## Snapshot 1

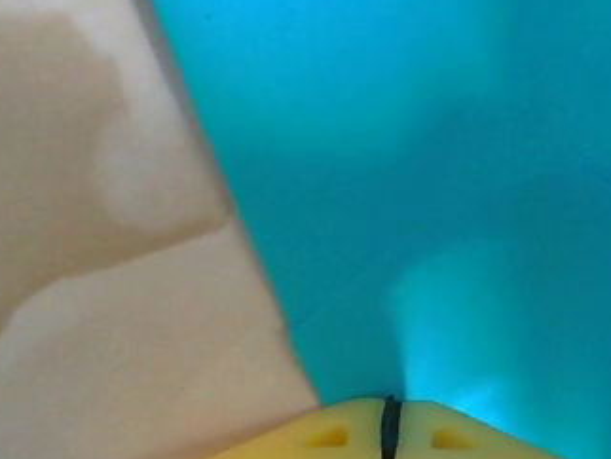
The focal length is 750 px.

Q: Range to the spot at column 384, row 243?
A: 0.079 m.
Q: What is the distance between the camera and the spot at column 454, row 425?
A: 0.082 m.
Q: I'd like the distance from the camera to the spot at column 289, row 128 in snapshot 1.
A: 0.069 m.
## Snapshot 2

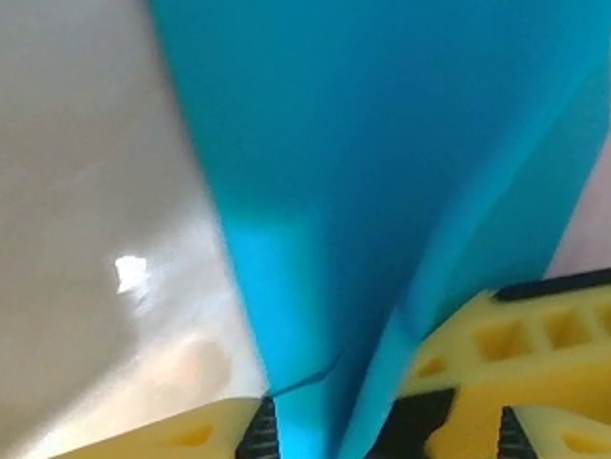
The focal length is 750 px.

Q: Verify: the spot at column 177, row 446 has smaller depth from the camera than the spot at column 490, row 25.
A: Yes.
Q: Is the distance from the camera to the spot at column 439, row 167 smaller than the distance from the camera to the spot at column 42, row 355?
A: No.
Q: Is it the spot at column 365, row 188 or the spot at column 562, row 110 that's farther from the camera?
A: The spot at column 562, row 110.
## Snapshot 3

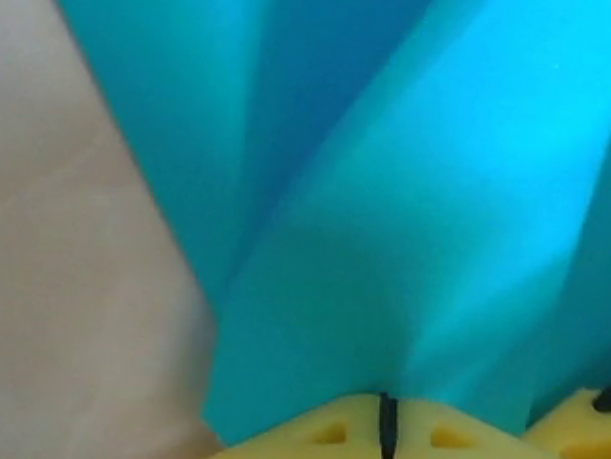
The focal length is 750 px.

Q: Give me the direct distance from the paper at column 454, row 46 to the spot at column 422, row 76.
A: 0.005 m.
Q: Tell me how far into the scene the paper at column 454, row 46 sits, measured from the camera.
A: 0.075 m.
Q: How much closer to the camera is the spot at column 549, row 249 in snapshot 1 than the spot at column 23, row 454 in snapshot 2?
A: 0.021 m.
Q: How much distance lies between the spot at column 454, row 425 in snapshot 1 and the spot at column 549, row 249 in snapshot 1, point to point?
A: 0.022 m.
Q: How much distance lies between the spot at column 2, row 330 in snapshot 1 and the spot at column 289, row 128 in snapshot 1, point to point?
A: 0.030 m.
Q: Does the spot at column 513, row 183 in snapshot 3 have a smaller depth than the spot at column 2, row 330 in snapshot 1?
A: No.
